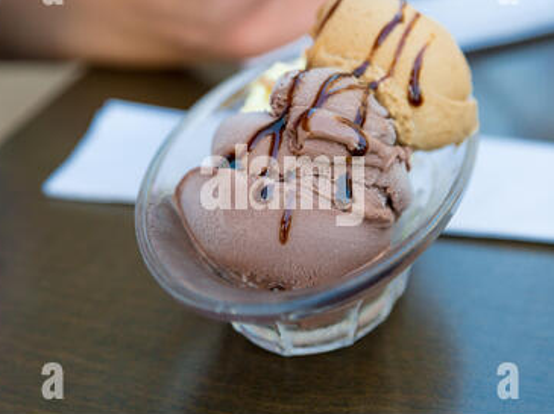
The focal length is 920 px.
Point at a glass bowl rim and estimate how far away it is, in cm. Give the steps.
Position in the image: (293, 296)
Endpoints: (135, 220), (424, 247)
Apparent span = √((424 − 135)² + (247 − 220)²) = 290 px
True span ≈ 9.7 cm
Depth = focal length × true span ÷ apparent span = 920 × 9.7 ÷ 290 = 30.8 cm
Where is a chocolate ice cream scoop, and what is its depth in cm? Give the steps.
Position in the image: (301, 184)
Endpoints: (210, 260), (386, 111)
Apparent span = √((386 − 210)² + (260 − 111)²) = 231 px
True span ≈ 8.3 cm
Depth = focal length × true span ÷ apparent span = 920 × 8.3 ÷ 231 = 33.1 cm
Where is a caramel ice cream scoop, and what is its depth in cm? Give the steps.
Position in the image: (399, 64)
Endpoints: (330, 0), (472, 132)
Apparent span = √((472 − 330)² + (132 − 0)²) = 194 px
True span ≈ 7.5 cm
Depth = focal length × true span ÷ apparent span = 920 × 7.5 ÷ 194 = 35.6 cm
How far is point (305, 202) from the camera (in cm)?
32.3
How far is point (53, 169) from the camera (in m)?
0.465
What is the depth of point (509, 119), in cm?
48.7
